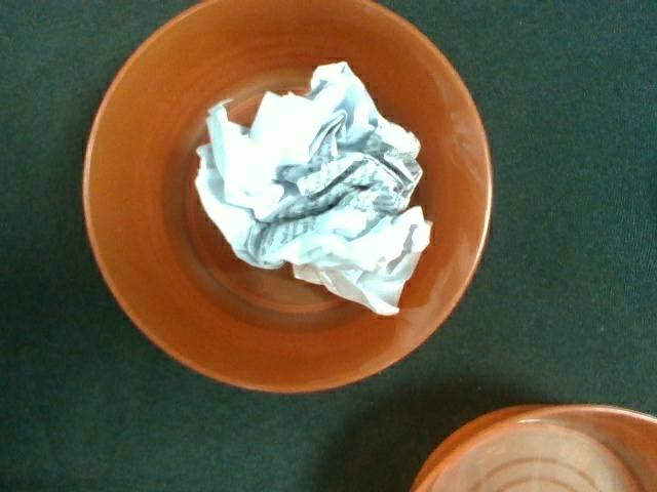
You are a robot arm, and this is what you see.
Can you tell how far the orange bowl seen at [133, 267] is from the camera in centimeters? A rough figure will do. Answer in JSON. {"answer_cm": 19}
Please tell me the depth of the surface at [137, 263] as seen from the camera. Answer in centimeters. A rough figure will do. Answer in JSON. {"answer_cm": 19}
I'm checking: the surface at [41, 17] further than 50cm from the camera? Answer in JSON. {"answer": false}
